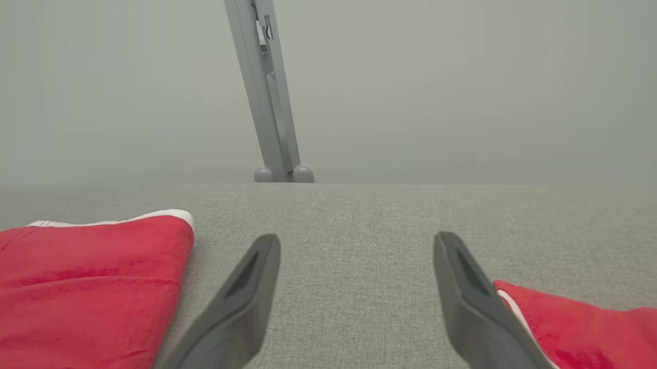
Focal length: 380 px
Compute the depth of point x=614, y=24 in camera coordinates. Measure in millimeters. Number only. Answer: 514
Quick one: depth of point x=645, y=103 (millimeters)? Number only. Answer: 546
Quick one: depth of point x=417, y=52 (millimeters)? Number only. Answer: 600
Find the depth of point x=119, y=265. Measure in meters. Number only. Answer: 0.265
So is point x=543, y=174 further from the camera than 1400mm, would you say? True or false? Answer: False.
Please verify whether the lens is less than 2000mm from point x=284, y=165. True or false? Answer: True.
